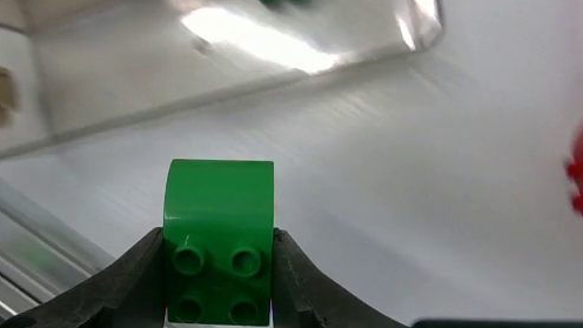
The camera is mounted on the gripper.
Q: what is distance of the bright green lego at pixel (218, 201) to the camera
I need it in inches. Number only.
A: 5.0
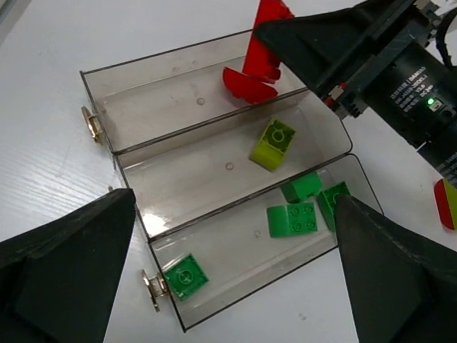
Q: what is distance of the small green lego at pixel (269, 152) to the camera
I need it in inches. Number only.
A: 16.4
